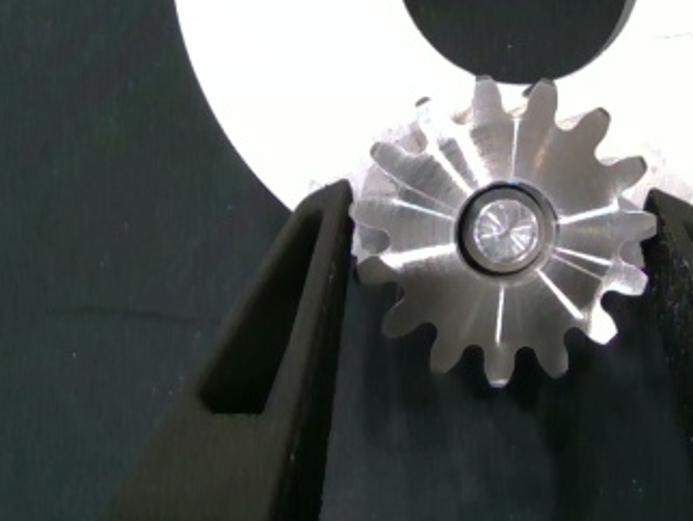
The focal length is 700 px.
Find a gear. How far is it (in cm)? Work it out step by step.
Location: (513, 227)
Endpoints: (361, 256), (634, 205)
Size in pixels = sqrt((634 - 361)^2 + (256 - 205)^2) = 278 px
True size: about 4.3 cm
Depth = focal length * true size / size in pixels = 700 * 4.3 / 278 = 10.8 cm
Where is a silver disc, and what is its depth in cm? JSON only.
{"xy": [317, 61], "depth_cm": 13.5}
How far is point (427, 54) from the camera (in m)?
0.14
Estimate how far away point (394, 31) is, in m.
0.14
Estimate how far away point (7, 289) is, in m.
0.14
